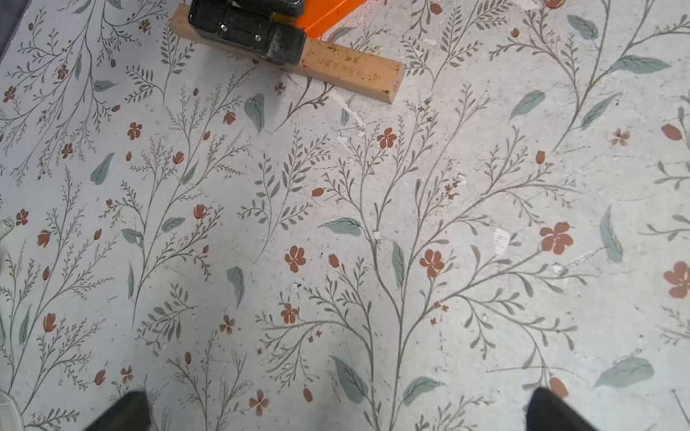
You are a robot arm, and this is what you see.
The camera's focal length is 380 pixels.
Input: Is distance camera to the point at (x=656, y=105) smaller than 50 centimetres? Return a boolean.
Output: true
